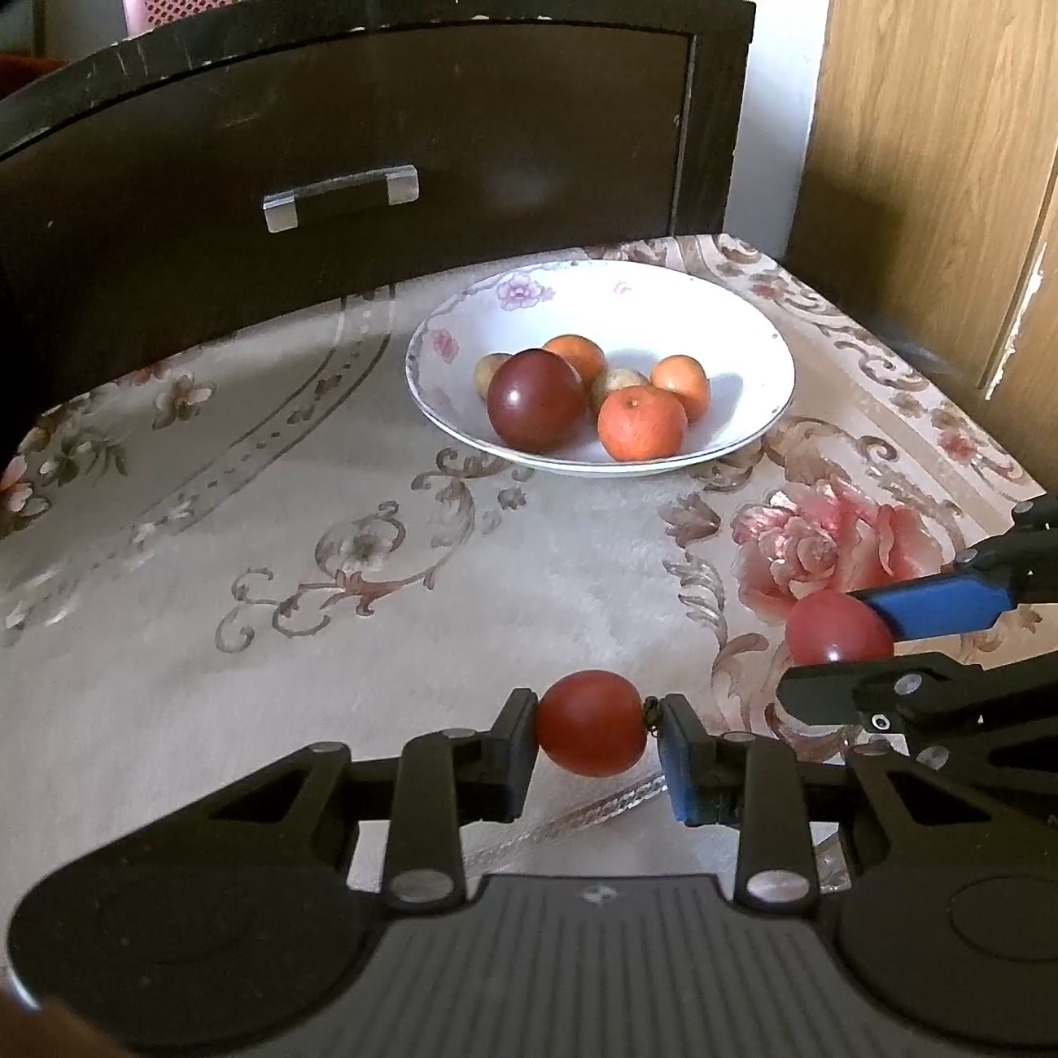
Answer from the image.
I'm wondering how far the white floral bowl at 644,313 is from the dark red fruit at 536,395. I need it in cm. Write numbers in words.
twelve centimetres

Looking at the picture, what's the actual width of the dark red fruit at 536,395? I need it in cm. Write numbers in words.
four centimetres

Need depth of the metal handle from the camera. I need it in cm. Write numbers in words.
twenty-six centimetres

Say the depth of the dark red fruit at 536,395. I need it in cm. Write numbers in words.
twenty-two centimetres

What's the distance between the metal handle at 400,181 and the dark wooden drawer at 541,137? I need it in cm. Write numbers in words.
nine centimetres

